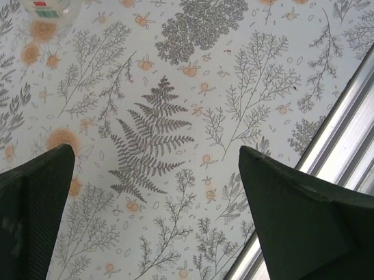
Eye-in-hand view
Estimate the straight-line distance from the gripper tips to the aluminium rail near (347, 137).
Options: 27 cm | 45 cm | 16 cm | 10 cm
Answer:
27 cm
